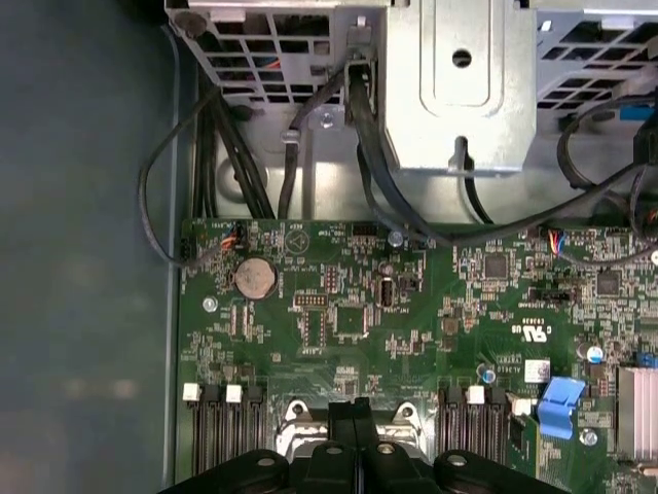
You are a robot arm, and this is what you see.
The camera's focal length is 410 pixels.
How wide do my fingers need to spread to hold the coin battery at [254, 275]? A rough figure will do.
0.02 m
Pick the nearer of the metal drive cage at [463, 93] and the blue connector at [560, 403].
the metal drive cage
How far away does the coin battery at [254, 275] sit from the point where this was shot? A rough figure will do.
0.20 m
